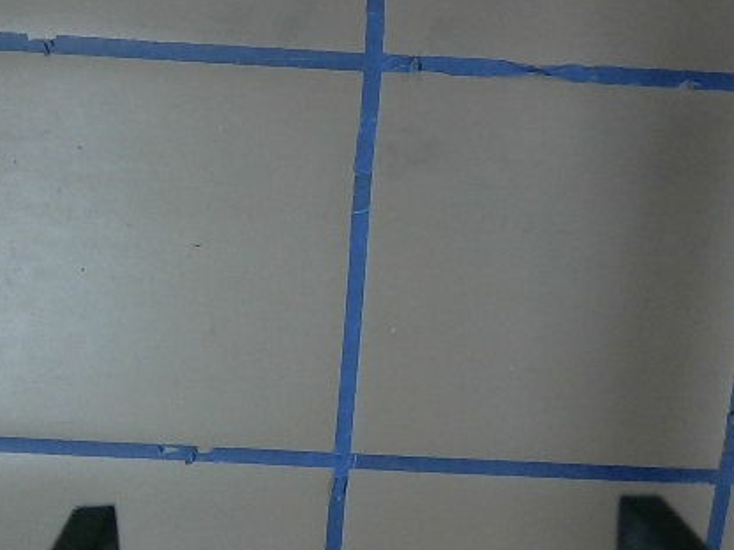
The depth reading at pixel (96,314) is 475 millimeters.
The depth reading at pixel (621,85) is 470 millimeters.
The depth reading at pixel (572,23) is 458 millimeters.
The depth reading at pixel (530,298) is 497 millimeters.
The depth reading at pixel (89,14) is 432 millimeters.
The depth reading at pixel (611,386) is 515 millimeters.
